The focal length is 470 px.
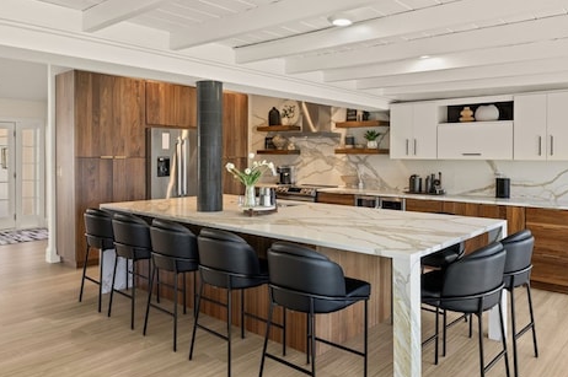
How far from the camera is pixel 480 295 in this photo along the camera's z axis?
2.51m

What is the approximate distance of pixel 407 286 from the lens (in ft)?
7.80

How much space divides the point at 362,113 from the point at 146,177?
314cm

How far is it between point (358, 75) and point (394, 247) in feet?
8.34

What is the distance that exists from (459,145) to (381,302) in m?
2.70

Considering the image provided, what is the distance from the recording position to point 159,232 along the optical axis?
341 cm

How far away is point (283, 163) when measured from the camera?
8.04m

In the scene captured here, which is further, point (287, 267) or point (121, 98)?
point (121, 98)

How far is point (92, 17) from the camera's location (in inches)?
120

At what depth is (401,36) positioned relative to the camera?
3022 mm

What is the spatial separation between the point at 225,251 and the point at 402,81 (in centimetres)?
301

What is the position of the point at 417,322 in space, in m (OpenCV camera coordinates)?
(0.69, 0.69, 2.41)

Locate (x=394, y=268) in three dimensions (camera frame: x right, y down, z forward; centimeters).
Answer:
(58, 42, 244)

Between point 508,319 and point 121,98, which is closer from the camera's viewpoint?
point 508,319

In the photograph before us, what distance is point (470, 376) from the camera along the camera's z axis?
2960 mm

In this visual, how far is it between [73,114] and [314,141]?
11.6 feet

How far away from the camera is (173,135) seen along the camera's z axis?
6.36 meters

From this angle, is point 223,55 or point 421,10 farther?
point 223,55

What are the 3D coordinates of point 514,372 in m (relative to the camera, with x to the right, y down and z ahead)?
(1.45, 1.15, 2.92)

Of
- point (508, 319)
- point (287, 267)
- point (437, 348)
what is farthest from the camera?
point (508, 319)

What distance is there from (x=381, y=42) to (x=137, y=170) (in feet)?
12.5

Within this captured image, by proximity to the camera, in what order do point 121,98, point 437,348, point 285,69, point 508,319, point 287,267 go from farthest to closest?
point 121,98 > point 285,69 > point 508,319 > point 437,348 > point 287,267

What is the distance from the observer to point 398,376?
2409mm
